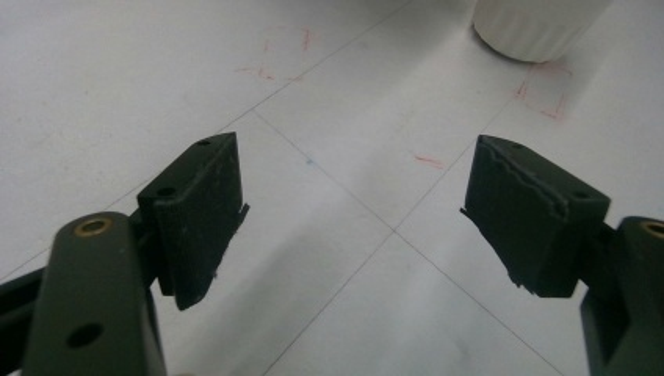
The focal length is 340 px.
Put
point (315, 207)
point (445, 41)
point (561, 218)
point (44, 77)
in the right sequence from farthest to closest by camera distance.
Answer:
1. point (445, 41)
2. point (44, 77)
3. point (315, 207)
4. point (561, 218)

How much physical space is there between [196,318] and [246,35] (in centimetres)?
15.6

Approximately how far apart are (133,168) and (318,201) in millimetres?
83

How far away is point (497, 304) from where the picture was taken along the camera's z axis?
0.134 m

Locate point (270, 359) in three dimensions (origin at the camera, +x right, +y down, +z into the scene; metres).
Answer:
(-0.022, 0.060, 0.119)

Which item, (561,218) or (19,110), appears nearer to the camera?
(561,218)

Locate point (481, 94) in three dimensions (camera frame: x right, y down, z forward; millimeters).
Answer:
(84, -53, 190)

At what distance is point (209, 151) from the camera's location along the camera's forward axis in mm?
94

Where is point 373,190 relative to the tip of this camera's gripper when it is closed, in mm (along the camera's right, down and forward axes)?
(14, 6, 48)

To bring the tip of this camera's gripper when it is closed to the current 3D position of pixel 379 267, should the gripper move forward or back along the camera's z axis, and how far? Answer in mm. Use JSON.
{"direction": "forward", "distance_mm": 31}

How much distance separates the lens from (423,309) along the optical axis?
13.2 cm

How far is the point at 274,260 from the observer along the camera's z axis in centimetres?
13.6

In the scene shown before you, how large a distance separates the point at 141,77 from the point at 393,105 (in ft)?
0.437

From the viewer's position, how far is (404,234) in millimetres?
146

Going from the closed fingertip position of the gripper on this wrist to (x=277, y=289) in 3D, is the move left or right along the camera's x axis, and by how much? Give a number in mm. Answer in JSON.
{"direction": "left", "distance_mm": 26}

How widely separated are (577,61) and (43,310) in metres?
0.270

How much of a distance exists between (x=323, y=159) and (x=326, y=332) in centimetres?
7.7

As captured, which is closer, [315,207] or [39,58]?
[315,207]

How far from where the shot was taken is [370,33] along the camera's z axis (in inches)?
8.17

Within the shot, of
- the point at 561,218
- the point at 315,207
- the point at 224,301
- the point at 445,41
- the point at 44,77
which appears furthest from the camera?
the point at 445,41

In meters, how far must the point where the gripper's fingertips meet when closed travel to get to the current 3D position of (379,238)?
0.048

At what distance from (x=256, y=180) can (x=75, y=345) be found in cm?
10.6

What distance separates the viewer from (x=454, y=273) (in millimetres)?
140

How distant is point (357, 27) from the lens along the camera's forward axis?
0.209 metres

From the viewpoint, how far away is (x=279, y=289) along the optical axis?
0.430 ft

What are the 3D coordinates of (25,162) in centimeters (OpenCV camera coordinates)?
(-13.4, -1.1, 14.7)

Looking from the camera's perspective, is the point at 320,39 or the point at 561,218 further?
the point at 320,39
